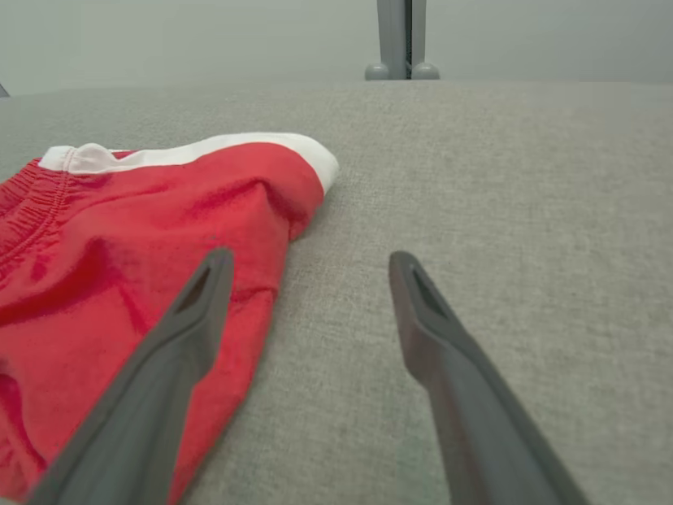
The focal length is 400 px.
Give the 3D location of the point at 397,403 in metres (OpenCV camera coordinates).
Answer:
(0.019, 0.049, 0.131)

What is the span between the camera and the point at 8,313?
0.137 metres

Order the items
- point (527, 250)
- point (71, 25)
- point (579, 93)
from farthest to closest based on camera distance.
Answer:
point (71, 25) → point (579, 93) → point (527, 250)

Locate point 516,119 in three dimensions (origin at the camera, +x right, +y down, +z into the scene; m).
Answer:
(0.105, -0.078, 0.235)

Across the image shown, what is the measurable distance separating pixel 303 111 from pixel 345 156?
75mm

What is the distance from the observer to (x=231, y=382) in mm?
133

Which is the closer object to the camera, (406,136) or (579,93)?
(406,136)

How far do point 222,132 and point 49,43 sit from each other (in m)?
0.760

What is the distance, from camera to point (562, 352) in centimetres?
13.5

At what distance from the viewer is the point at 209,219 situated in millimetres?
147

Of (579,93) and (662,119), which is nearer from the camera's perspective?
(662,119)

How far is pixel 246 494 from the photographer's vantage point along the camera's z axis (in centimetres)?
12.1

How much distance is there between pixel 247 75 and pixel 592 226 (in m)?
0.619

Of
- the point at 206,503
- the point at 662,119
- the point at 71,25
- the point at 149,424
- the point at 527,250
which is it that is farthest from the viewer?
the point at 71,25

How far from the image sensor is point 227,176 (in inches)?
6.15

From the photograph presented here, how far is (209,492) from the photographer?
0.122m

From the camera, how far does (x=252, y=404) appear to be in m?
0.137

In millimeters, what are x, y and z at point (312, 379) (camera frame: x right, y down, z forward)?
(-9, 44, 140)

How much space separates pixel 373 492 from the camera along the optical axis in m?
0.117

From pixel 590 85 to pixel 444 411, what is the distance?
0.279 meters

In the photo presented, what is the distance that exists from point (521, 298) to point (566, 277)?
0.80 inches

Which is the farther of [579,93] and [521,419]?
[579,93]

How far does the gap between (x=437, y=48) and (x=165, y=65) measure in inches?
18.83
